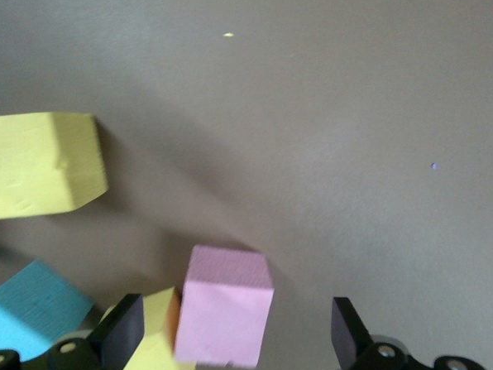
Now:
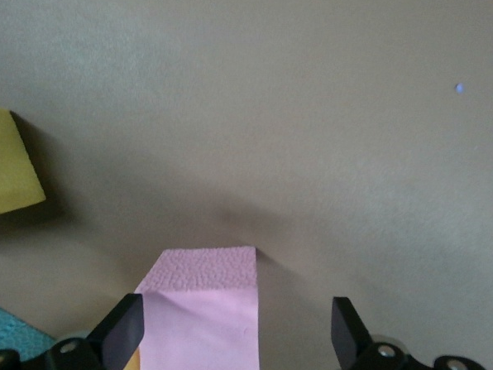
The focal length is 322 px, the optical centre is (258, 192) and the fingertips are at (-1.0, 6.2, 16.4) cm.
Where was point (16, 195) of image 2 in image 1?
[90, 184]
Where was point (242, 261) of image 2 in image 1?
[258, 267]
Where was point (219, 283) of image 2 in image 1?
[242, 282]
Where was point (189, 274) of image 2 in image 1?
[218, 270]
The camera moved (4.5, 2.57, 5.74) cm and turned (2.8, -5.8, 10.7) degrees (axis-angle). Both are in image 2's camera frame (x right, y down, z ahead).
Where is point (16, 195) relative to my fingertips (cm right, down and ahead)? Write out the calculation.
Match in image 1: (90, 184)
Lens distortion: small
Corrected for the turn = (90, 184) rotated by (-2.8, 5.8, -10.7) degrees = (132, 227)
Shift in x = 132 - 16 = 116 px
Pixels from centre = 132 - 258 = -126 px
Depth = (focal length * move right - pixels from centre * move ahead) / shift = (322 * 4.5 - (-126) * 5.74) / 116 = (1449 - (-723.24)) / 116 = 2172.24 / 116 = 18.7 cm
Right of the camera = (x - centre x) * depth / focal length = (16 - 258) * 18.7 / 322 = -14.1 cm
Down from the camera = (y - centre y) * depth / focal length = (195 - 192) * 18.7 / 322 = 0.2 cm
From the fingertips = (right, down, depth) - fingertips = (-14.1, 0.2, 18.7) - (-1.0, 6.2, 16.4) = (-13.1, -6.0, 2.3) cm
Would the fingertips close on that exact spot? no
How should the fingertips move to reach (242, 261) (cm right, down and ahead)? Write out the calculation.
Match in image 1: (258, 267)
Lens distortion: small
Corrected for the turn = (258, 267) rotated by (-2.8, 5.8, -10.7) degrees = (306, 280)
Shift in x = 306 - 242 = 64 px
Pixels from centre = 306 - 258 = 48 px
Depth = (focal length * move right - pixels from centre * move ahead) / shift = (322 * 4.5 - 48 * 5.74) / 64 = (1449 - 275.52) / 64 = 1173.48 / 64 = 18.3 cm
Right of the camera = (x - centre x) * depth / focal length = (242 - 258) * 18.3 / 322 = -0.9 cm
Down from the camera = (y - centre y) * depth / focal length = (261 - 192) * 18.3 / 322 = 3.9 cm
From the fingertips = (right, down, depth) - fingertips = (-0.9, 3.9, 18.3) - (-1.0, 6.2, 16.4) = (0.1, -2.3, 1.9) cm
Would the fingertips close on that exact spot? no
